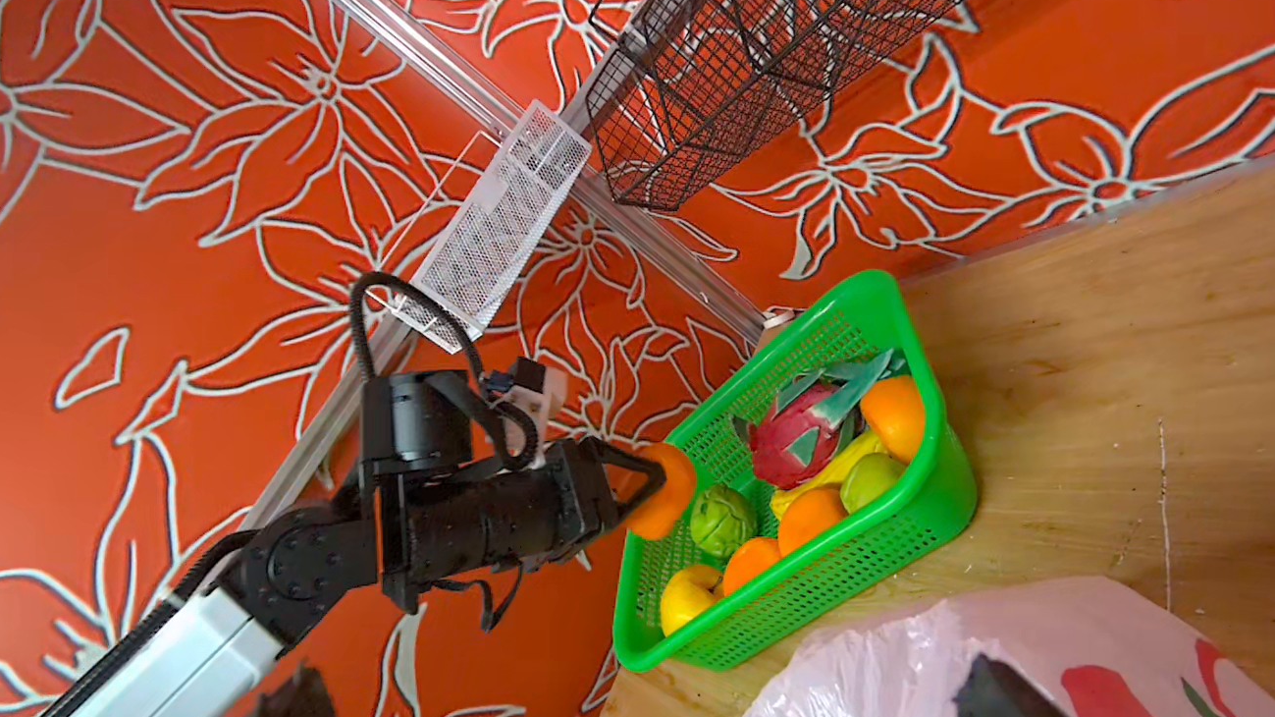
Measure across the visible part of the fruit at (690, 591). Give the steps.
Actual size: about 6.7 cm
Edges: (660, 612), (720, 571)
Size in the image = sqrt((720 - 660)^2 + (612 - 571)^2) = 73 px
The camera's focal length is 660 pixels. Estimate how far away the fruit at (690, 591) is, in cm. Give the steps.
Distance from the camera = focal length * actual size / size in the image = 660 * 6.7 / 73 = 60.6 cm
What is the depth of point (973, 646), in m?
0.208
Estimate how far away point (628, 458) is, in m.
0.513
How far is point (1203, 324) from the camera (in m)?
0.433
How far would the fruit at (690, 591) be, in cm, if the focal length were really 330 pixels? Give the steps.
Distance from the camera = focal length * actual size / size in the image = 330 * 6.7 / 73 = 30.3 cm
